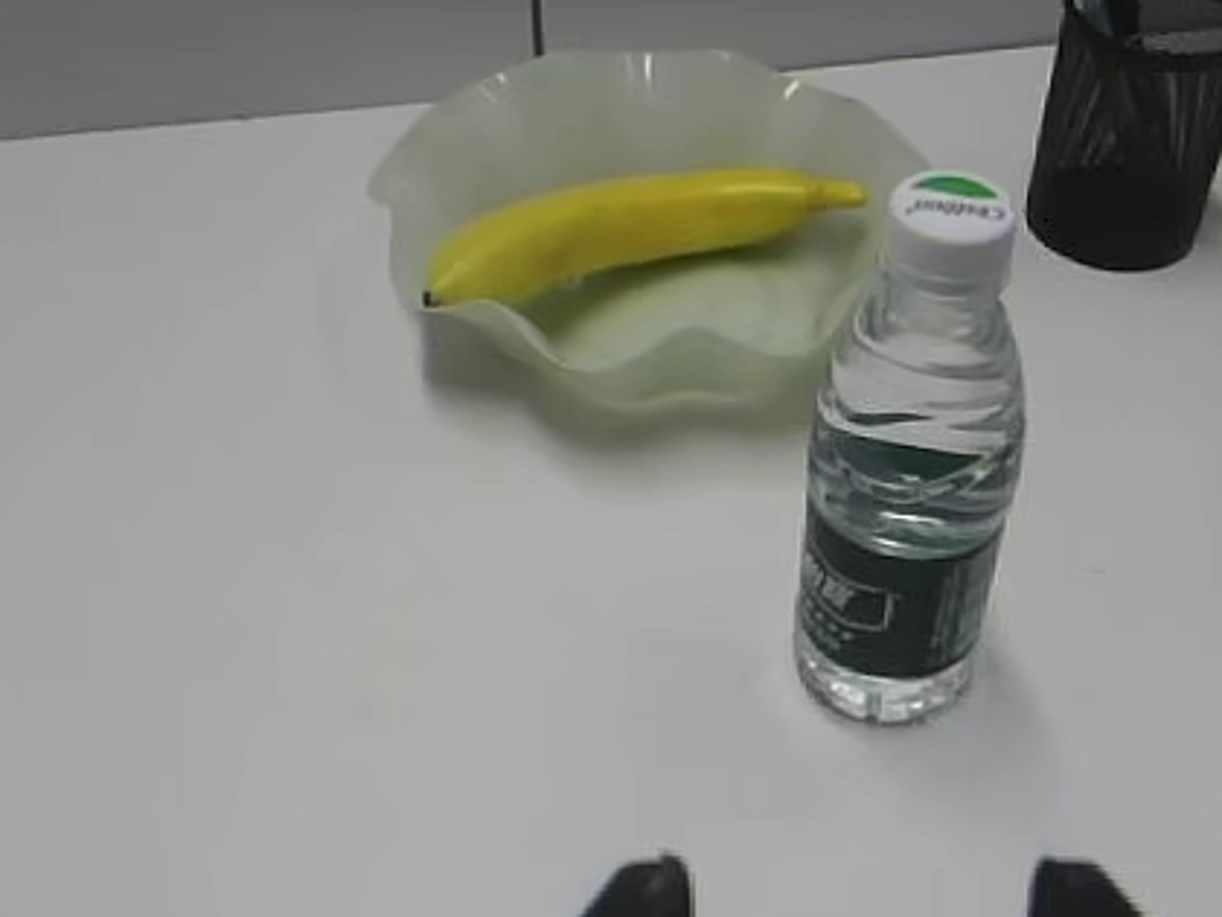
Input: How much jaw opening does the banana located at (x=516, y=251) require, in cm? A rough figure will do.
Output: Close to 3 centimeters.
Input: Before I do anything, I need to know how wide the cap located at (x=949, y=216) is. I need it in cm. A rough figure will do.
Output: 3 centimeters or so.
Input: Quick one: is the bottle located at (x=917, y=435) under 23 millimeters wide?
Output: no
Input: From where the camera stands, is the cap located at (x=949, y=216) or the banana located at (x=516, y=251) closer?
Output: I'd say the cap.
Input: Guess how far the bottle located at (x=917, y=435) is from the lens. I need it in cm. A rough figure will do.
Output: 36 centimeters.
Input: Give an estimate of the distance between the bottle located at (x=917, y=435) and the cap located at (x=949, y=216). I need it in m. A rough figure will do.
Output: Around 0.05 meters.
